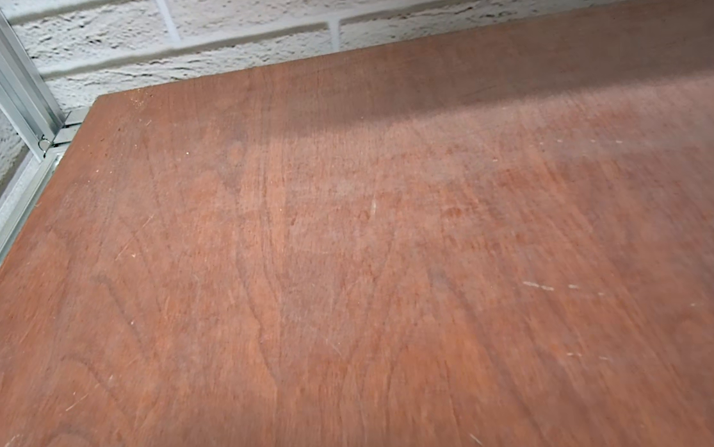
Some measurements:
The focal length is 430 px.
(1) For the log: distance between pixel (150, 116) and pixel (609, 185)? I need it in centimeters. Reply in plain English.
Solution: As the crow flies, pixel (150, 116) to pixel (609, 185) is 32.7 centimeters.
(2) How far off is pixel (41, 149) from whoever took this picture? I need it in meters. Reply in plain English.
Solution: The distance between the lens and pixel (41, 149) is 0.371 meters.
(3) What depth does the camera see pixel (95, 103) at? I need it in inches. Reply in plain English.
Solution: Measured from the camera, pixel (95, 103) is 15.1 inches away.
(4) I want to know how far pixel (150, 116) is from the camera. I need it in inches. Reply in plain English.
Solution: Along the camera's viewing axis, pixel (150, 116) is 13.9 inches out.
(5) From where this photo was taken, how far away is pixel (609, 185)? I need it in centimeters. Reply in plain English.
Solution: Along the camera's viewing axis, pixel (609, 185) is 23.7 centimeters out.
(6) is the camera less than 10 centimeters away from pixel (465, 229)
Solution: no
